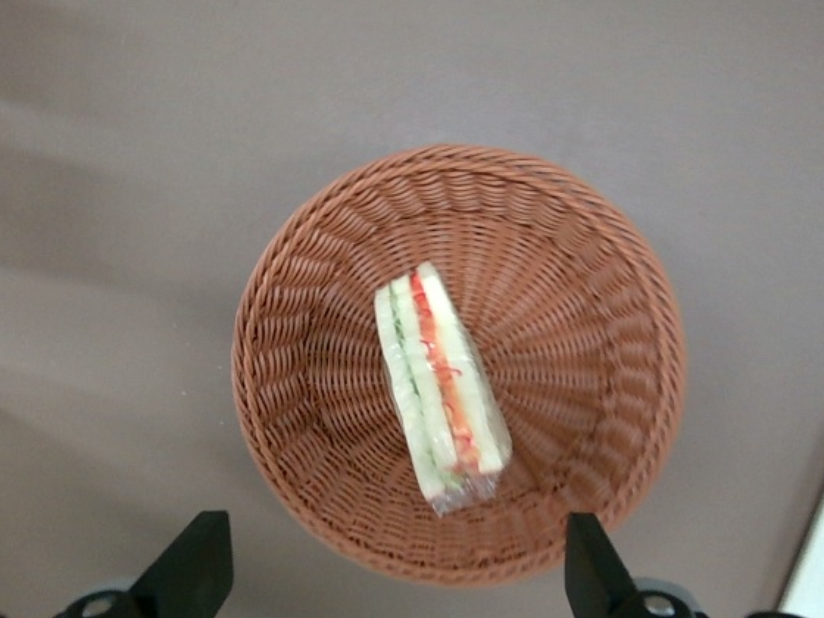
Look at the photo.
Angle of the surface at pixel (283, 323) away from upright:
29 deg
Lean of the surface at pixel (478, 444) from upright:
56 deg
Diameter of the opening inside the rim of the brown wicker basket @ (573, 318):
27.4 centimetres
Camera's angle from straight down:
9 deg
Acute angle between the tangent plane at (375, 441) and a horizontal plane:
6 deg
